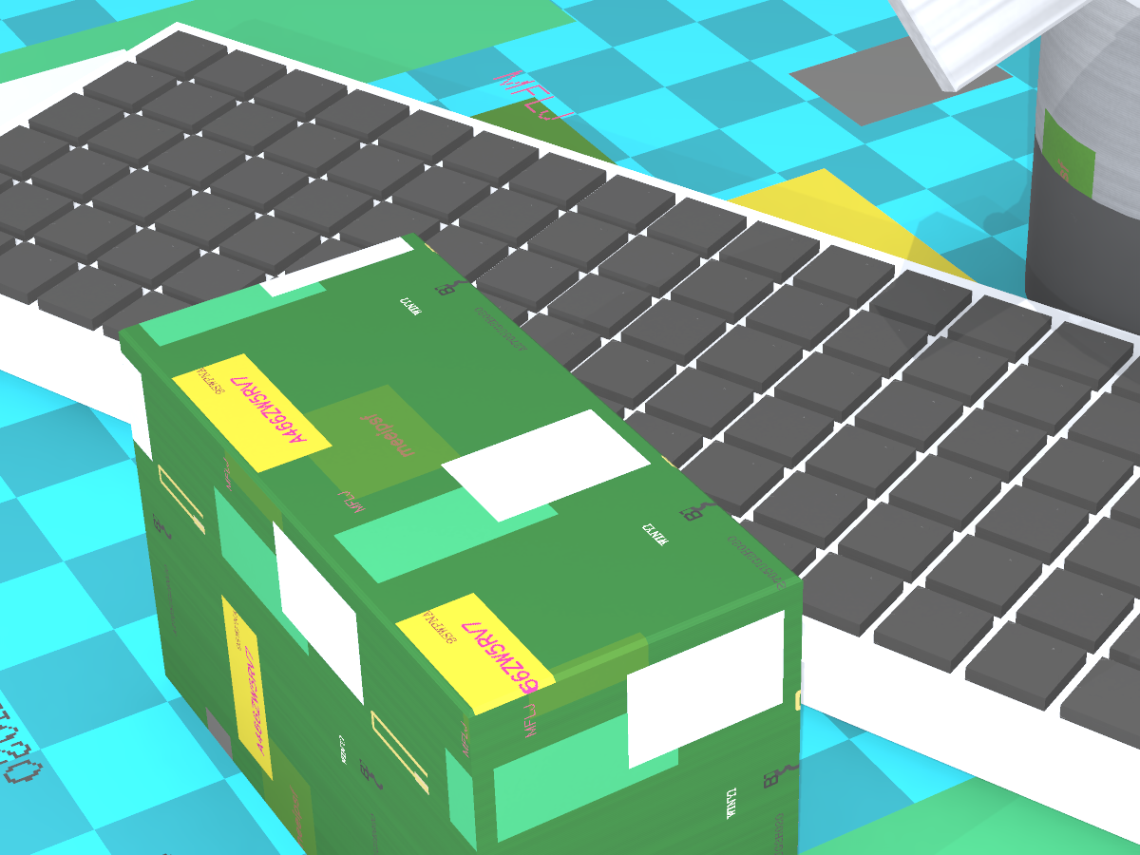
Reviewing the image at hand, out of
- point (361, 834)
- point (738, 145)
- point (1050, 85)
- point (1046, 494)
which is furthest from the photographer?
point (738, 145)

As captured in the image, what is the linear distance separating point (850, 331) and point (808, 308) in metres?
0.012

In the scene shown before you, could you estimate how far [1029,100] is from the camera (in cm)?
74.3

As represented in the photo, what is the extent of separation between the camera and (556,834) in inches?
18.05

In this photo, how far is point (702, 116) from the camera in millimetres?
741

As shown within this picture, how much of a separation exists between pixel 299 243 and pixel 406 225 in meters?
0.024

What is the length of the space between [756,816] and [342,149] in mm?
264

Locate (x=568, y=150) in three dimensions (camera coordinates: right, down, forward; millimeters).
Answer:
(0, -65, 700)

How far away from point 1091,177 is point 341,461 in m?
0.207

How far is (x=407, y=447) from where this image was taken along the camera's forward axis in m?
0.491

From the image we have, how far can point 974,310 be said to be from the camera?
2.080 ft

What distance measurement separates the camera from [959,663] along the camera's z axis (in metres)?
0.543

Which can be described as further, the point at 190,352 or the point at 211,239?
the point at 211,239

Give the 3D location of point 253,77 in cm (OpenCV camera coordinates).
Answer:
(-7.7, -8.5, 72.8)

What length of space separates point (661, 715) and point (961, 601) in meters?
0.116

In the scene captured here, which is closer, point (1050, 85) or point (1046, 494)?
point (1046, 494)

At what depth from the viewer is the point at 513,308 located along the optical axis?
2.099 ft

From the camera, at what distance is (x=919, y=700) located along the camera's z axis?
1.761 feet

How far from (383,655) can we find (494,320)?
3.30 inches

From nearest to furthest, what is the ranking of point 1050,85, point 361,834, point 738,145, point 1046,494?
point 361,834 < point 1046,494 < point 1050,85 < point 738,145

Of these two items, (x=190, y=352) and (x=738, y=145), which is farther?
(x=738, y=145)

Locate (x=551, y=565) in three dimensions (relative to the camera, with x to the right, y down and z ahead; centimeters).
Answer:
(-0.3, 2.1, 46.4)

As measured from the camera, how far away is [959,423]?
1.986ft
